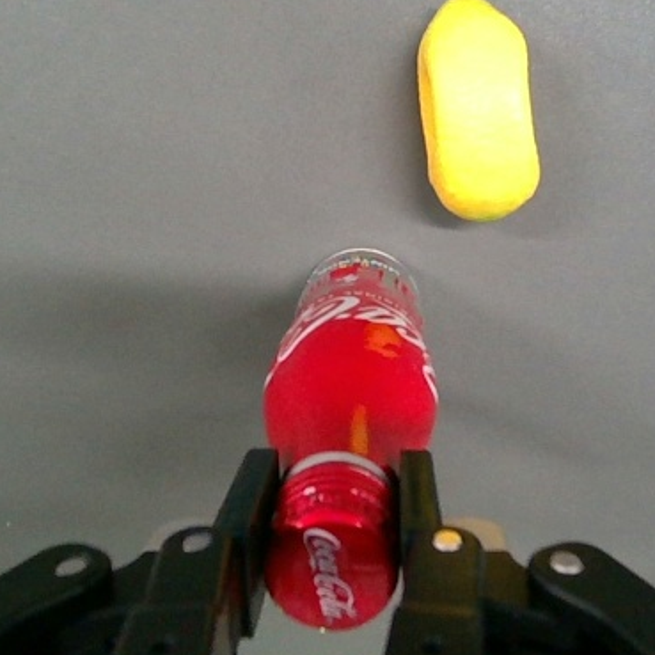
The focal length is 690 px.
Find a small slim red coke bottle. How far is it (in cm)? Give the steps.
Pixel: (350, 386)
Edge pixels: (268, 439), (428, 439)
Apparent size = 428 - 268 = 160 px
Physical size ~ 4.2 cm
Depth = focal length * physical size / apparent size = 690 * 4.2 / 160 = 18.1 cm
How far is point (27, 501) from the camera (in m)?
0.33
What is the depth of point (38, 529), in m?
0.33
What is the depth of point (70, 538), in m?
0.33
